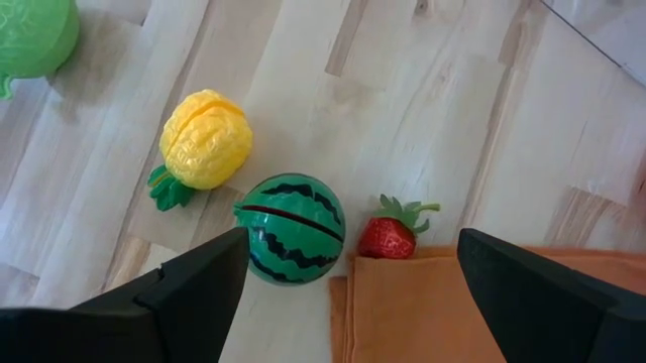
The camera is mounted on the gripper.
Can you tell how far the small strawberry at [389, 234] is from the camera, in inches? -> 7.4 in
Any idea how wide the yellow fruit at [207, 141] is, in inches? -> 1.8 in
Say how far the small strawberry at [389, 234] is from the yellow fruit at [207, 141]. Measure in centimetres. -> 11.4 cm
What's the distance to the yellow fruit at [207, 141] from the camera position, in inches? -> 7.0 in
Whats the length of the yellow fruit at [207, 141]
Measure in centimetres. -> 7.5 cm
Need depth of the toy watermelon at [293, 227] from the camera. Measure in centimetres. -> 16.4 cm
